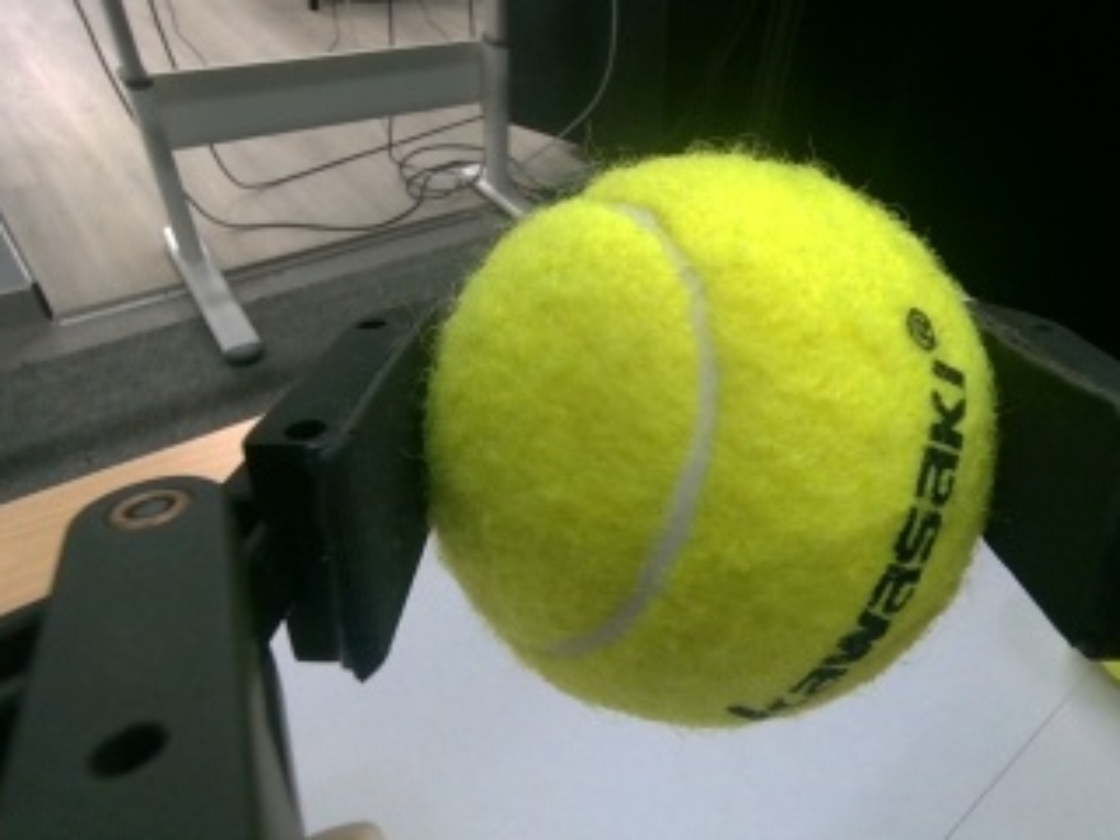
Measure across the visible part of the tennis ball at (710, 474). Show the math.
Real size: about 5.3 cm
Endpoints: (710, 155), (710, 722)
Apparent size = 722 - 155 = 567 px
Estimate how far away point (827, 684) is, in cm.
7.0
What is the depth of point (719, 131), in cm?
167.7
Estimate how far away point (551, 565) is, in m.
0.07
